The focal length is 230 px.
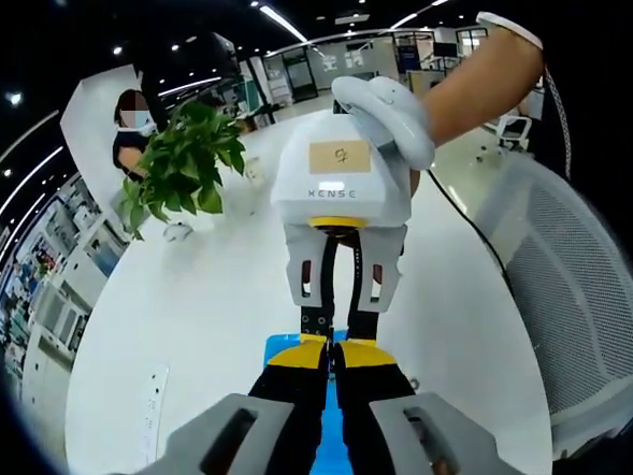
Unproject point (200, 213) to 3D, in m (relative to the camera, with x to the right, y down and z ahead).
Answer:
(-0.319, -0.066, 0.564)

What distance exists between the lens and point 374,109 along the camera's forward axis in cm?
8.5

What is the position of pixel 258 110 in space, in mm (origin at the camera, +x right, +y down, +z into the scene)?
(-444, -944, 1465)

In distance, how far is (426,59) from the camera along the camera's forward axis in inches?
144.70

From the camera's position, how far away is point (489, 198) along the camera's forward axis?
12.14 inches

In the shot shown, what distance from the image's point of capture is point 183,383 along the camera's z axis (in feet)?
0.891

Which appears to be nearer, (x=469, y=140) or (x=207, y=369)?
(x=207, y=369)

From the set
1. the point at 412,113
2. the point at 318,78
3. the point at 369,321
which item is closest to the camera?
the point at 412,113

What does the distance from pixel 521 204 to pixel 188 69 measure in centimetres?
598.3

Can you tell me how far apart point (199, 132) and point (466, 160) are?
2.373 meters

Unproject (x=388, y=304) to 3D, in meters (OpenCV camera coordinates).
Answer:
(0.050, 0.047, 0.149)

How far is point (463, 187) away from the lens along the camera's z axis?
159.1 centimetres

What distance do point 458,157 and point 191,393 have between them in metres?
2.629

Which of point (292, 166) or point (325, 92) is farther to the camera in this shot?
point (325, 92)

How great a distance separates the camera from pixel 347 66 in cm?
473.5

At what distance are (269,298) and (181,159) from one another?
333mm

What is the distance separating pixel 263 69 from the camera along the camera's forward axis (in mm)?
5013

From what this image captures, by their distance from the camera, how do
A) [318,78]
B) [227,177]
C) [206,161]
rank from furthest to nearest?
[318,78] > [227,177] > [206,161]

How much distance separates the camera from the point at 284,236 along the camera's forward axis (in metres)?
0.475

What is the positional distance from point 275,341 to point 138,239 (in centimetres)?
43.3

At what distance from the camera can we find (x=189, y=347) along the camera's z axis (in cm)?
32.4

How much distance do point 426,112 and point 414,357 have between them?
0.260 m

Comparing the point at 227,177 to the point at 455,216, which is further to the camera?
the point at 227,177
